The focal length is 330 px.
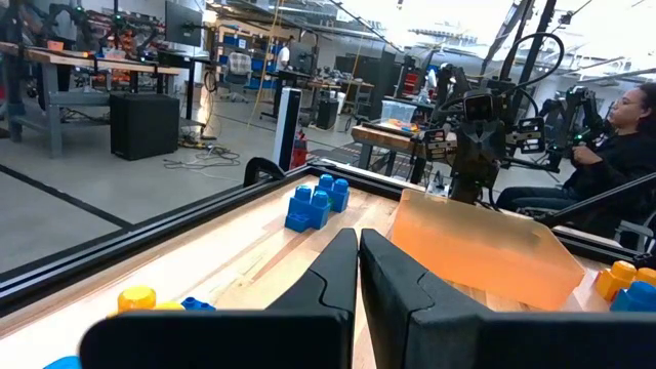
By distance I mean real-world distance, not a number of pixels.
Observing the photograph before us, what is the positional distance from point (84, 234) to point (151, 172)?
1178mm

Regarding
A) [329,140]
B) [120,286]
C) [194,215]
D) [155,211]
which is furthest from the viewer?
[329,140]

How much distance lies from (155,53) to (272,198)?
3960 millimetres

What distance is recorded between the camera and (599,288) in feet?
1.72

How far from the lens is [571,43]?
4177 millimetres

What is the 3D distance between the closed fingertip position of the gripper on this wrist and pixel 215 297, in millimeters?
297

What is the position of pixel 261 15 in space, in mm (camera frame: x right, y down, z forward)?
(-1026, -2574, 4952)

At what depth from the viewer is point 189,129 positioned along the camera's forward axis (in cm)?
448.5

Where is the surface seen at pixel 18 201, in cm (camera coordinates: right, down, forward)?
(-205.2, 9.2, 216.4)

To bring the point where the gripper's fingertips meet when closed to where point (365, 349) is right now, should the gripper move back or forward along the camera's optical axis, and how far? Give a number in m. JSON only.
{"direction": "forward", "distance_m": 0.218}

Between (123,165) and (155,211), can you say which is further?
(123,165)

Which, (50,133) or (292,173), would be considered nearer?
(292,173)

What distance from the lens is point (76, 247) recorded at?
1.81 m

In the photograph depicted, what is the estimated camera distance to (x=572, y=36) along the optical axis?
163.30 inches

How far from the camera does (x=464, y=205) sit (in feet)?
2.02

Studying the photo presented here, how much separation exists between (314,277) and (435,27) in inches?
211.53

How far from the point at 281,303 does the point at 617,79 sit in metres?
5.61

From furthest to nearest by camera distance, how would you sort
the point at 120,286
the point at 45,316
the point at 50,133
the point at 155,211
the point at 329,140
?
the point at 329,140
the point at 50,133
the point at 155,211
the point at 120,286
the point at 45,316

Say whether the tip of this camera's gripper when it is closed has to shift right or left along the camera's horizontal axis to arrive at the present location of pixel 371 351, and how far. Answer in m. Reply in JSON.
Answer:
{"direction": "right", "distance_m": 0.031}

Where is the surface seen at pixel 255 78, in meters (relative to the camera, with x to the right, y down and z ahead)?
(-1.241, -1.815, 5.516)

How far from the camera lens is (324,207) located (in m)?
0.54

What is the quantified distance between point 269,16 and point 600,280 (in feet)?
17.63

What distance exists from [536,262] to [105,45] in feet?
12.81

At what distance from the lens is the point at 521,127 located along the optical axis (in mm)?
531

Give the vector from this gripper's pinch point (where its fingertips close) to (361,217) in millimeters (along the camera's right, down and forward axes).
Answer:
(49, 39, 529)

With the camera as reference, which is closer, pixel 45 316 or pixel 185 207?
pixel 45 316

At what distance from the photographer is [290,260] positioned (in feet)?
1.48
